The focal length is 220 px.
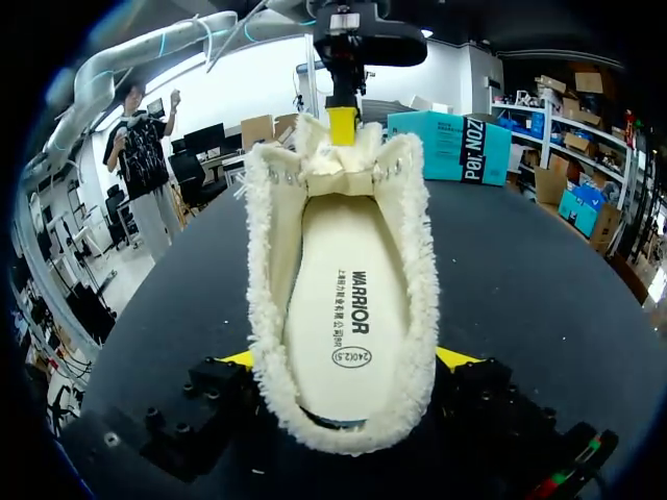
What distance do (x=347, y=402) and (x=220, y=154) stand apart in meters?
3.350

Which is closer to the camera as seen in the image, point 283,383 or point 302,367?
point 283,383

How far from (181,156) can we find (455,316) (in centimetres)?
289.5

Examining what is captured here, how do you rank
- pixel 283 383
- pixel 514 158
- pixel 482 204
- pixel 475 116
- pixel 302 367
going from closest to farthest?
pixel 283 383 < pixel 302 367 < pixel 482 204 < pixel 514 158 < pixel 475 116

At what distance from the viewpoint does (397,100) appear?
8.597 ft

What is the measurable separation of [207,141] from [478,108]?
13.783ft

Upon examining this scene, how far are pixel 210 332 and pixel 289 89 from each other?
11.082ft

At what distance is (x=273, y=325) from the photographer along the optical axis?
7.6 centimetres

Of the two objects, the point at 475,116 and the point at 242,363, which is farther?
the point at 475,116

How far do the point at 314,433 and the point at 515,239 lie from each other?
0.936ft

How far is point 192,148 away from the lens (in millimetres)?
2004

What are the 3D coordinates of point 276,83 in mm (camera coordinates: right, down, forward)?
(-1008, -2573, 2166)

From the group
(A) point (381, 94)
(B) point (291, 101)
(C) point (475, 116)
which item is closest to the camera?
(C) point (475, 116)

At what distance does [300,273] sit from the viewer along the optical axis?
0.128 m

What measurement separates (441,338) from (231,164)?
1.491 m

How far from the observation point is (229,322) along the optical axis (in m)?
0.138

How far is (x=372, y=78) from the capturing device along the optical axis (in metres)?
2.373

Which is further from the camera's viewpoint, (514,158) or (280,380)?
(514,158)

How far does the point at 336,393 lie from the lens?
0.241ft

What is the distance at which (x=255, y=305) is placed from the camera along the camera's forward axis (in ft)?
0.255

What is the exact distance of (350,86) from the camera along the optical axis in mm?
143

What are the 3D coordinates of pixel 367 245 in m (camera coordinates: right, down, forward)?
(0.013, -0.014, 0.147)

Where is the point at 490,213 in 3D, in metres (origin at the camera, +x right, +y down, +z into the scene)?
(0.217, -0.081, 0.276)
